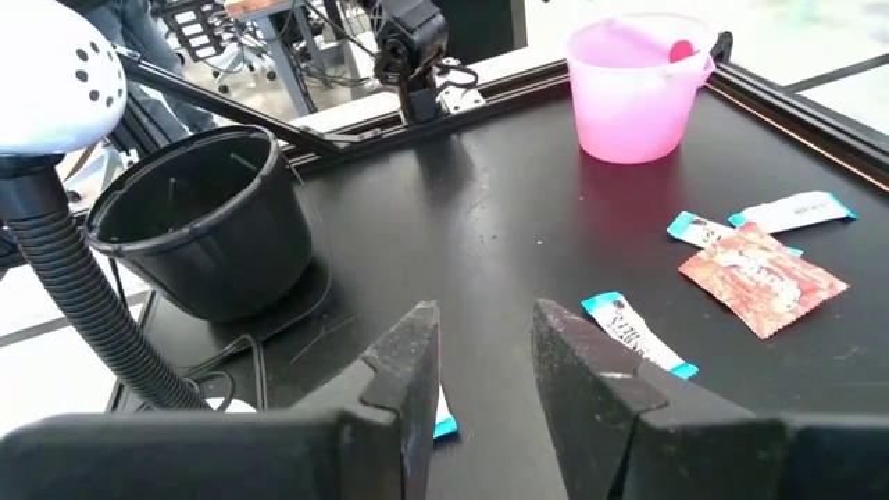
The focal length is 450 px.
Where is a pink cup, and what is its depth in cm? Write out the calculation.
Location: (634, 90)
Endpoints: (571, 88), (696, 88)
Span in the image = 696 - 571 = 125 px
Actual span: about 11.9 cm
Distance = focal length * actual span / span in the image = 450 * 11.9 / 125 = 42.8 cm
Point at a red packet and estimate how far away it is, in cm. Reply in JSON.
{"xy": [764, 282], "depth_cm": 34.6}
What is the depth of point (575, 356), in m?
0.08
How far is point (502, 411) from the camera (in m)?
0.33
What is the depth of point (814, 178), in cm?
42.9
